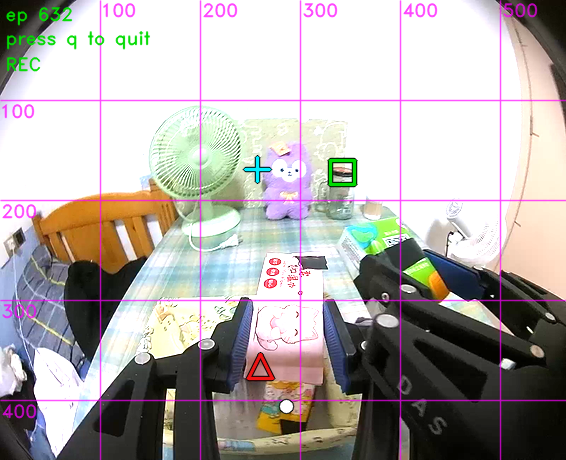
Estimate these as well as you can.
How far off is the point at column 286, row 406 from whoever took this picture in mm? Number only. 167
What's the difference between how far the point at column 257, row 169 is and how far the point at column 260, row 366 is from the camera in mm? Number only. 531
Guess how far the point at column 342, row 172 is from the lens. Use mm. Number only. 538
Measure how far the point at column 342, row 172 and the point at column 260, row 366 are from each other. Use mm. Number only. 536
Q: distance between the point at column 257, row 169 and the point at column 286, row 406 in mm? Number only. 610
